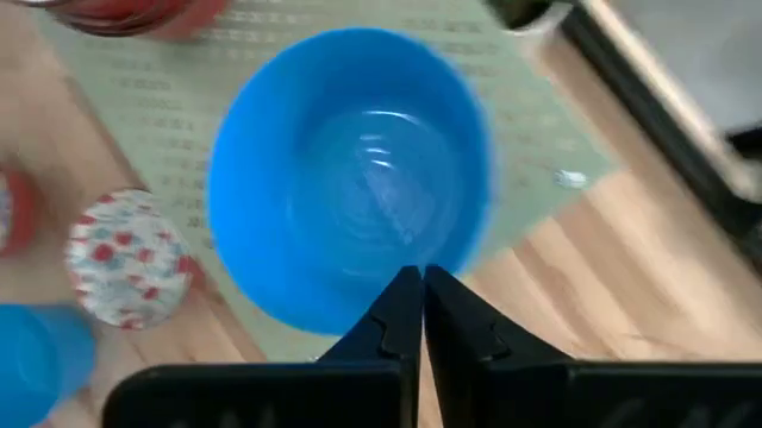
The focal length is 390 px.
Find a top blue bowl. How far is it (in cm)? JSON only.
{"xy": [350, 172], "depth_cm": 19.8}
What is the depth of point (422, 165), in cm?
18.9
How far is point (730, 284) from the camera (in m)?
0.310
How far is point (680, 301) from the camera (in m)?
0.316
